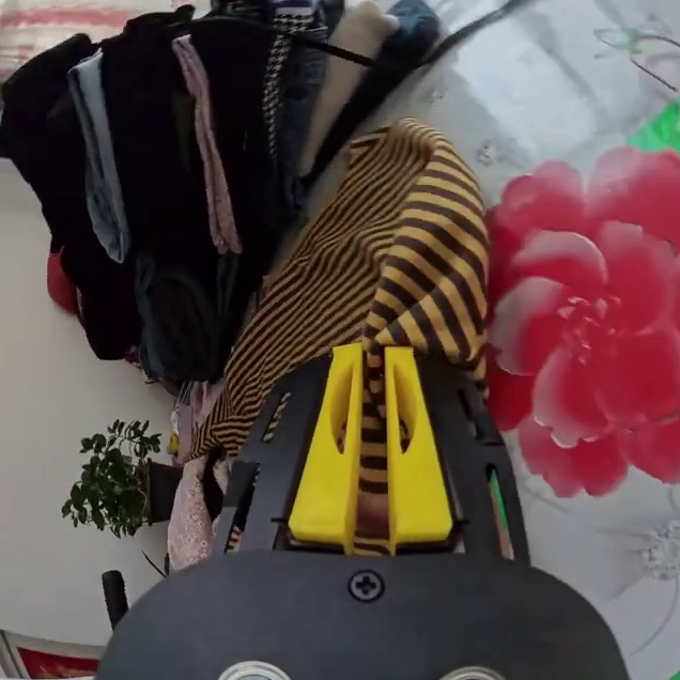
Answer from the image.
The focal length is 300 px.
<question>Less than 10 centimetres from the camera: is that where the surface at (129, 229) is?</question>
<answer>No</answer>
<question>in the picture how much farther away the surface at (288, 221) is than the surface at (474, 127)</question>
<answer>28.6 centimetres</answer>
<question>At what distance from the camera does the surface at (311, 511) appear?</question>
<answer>6.2 centimetres</answer>
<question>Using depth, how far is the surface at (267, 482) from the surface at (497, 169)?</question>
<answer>23.9 centimetres</answer>
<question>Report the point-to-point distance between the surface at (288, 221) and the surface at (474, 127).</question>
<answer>35.1 centimetres</answer>
